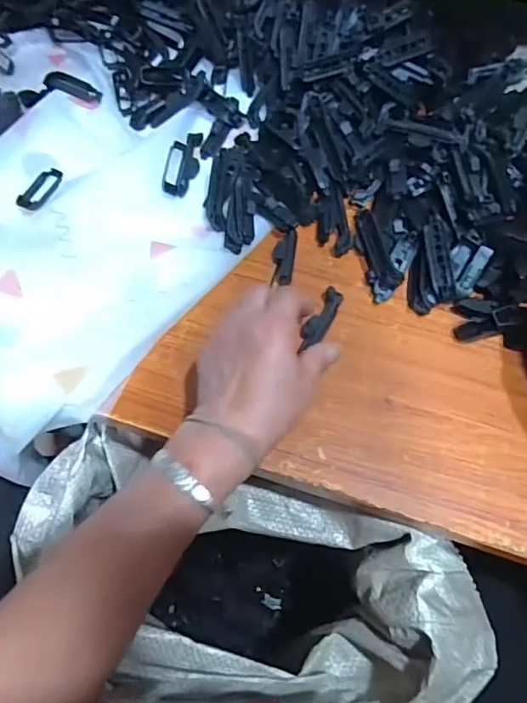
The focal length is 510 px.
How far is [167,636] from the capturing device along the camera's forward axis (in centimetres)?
42.3

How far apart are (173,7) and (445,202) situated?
0.363 meters

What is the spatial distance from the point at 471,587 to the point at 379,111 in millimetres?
441

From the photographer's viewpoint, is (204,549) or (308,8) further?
(204,549)

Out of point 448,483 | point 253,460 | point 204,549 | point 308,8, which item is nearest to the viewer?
point 253,460

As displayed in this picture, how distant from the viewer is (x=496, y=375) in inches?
16.72

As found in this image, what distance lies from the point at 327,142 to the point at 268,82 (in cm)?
11.5

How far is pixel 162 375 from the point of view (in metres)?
0.426

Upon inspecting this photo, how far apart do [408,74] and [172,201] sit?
0.254m

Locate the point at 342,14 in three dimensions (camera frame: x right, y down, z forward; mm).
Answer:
(77, -329, 501)

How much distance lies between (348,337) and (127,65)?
1.241ft

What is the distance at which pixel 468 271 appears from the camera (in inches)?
17.46

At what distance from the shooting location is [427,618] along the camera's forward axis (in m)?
0.373

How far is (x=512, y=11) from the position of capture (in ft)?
1.483

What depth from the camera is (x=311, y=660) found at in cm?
44.3

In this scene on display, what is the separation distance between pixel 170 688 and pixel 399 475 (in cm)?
24.1

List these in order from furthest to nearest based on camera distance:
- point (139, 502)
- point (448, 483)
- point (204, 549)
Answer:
point (204, 549) → point (448, 483) → point (139, 502)

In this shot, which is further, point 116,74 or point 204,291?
point 116,74

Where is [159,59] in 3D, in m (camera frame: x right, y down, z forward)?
(-0.110, -0.310, 0.543)

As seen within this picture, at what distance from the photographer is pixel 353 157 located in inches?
18.35

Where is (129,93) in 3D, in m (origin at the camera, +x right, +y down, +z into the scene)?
(-0.141, -0.272, 0.539)

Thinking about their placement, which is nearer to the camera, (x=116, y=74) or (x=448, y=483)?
(x=448, y=483)

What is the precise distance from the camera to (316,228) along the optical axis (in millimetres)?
480
